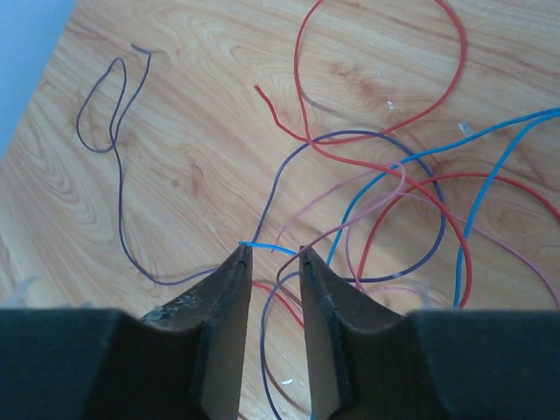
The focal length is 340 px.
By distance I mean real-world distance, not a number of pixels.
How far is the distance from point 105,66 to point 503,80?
330 millimetres

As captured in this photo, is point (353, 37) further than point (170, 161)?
No

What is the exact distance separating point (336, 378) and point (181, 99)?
0.824 feet

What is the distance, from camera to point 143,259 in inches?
10.21

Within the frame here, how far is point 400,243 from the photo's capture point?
0.558ft

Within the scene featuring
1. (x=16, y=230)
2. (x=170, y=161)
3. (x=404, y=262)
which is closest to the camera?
(x=404, y=262)

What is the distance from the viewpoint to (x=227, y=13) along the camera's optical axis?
25.5 cm

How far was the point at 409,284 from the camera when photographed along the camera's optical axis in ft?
0.542

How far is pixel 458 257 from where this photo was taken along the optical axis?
0.157 metres

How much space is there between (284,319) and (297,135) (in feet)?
0.360

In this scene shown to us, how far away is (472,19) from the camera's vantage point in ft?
0.554

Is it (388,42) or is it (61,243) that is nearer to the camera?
(388,42)

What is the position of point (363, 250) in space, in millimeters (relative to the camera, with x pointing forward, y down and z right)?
(179, 22, 45)

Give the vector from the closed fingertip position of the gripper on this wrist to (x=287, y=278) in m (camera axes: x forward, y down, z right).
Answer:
(0.049, 0.022, 0.012)

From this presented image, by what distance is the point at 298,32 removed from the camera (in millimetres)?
220

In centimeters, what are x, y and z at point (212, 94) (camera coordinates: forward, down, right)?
(25.0, -8.3, -4.8)

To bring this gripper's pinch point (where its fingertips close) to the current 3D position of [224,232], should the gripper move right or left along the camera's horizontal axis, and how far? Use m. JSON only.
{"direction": "left", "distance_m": 0.029}

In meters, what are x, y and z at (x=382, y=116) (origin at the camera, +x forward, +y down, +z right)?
(0.184, -0.049, 0.057)

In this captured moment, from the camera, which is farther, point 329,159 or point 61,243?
point 61,243

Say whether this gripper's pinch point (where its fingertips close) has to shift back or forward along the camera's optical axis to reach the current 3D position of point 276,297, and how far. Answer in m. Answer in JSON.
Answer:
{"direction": "forward", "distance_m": 0.050}

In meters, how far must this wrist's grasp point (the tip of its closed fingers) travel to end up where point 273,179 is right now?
0.074

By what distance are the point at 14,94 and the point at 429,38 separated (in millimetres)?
468

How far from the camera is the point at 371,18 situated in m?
0.196

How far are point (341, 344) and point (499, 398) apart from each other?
2.8cm

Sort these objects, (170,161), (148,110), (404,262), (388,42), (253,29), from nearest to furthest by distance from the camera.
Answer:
(404,262), (388,42), (253,29), (170,161), (148,110)

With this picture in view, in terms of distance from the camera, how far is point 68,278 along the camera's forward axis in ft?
0.996

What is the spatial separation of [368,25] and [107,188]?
0.795ft
